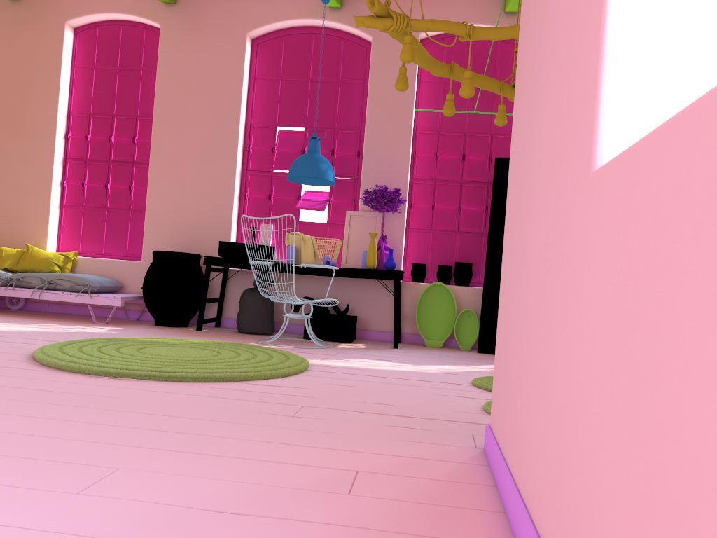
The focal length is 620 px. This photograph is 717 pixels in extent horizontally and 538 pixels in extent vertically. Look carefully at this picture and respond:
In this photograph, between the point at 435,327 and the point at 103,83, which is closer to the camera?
the point at 435,327

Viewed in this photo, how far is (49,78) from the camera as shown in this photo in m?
7.68

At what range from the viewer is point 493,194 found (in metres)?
6.97

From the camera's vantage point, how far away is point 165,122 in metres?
7.51

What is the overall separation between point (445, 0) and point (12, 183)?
224 inches

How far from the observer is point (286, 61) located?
7.58m

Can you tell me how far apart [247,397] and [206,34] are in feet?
18.3

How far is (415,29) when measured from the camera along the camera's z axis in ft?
13.5

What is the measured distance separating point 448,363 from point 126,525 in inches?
164

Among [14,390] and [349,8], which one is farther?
[349,8]

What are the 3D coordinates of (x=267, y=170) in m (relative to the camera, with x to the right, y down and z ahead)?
(-1.10, -1.29, 7.57)

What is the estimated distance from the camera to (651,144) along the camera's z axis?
89cm

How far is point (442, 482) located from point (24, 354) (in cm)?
332

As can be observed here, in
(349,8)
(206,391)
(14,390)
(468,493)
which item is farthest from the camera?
(349,8)

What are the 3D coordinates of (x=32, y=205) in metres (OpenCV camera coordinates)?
(-4.03, -0.87, 7.67)

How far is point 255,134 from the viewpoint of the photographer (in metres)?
7.60

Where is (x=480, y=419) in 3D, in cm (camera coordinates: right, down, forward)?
(63, 75, 322)

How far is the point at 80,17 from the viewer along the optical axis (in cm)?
767

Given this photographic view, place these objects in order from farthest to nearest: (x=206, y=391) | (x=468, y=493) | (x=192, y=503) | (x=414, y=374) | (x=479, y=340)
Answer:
(x=479, y=340), (x=414, y=374), (x=206, y=391), (x=468, y=493), (x=192, y=503)

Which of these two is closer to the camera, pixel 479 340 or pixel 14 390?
pixel 14 390

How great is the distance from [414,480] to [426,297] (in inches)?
194

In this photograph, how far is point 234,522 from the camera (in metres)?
1.67

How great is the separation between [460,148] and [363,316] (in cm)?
229
